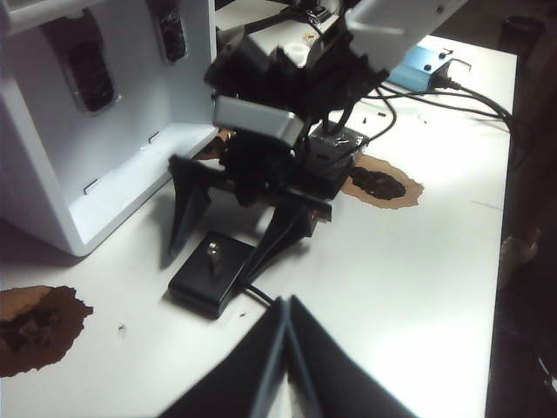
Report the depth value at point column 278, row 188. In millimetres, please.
About 354 millimetres.

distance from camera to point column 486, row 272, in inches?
About 15.5 inches.

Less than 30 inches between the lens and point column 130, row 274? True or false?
True.

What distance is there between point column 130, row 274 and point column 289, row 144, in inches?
About 7.6 inches.

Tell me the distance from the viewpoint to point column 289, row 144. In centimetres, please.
About 30.7 centimetres.

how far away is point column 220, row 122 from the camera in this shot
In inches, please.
About 12.3 inches.

